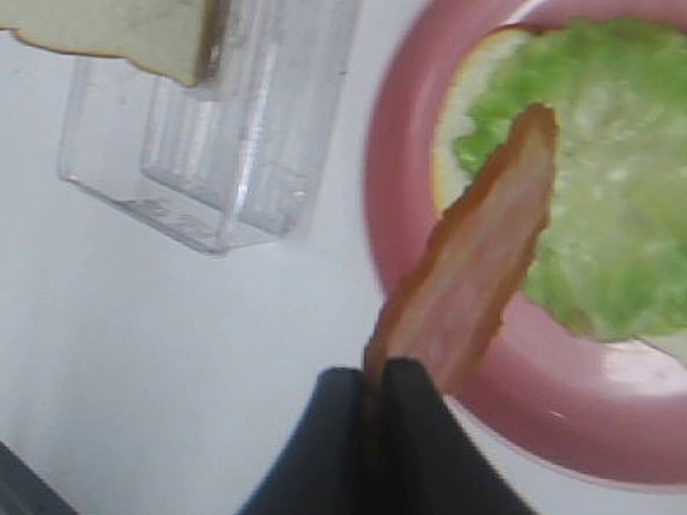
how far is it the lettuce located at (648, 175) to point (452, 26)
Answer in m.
It comes to 0.107 meters.
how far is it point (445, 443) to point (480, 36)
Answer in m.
It comes to 0.286 meters.
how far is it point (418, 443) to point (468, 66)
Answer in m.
It comes to 0.270 meters.
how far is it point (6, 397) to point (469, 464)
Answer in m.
It comes to 0.576 meters.
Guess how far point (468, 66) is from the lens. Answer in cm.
The camera is 34.1 centimeters from point (468, 66).
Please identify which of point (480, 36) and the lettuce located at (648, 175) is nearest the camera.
The lettuce located at (648, 175), I think.
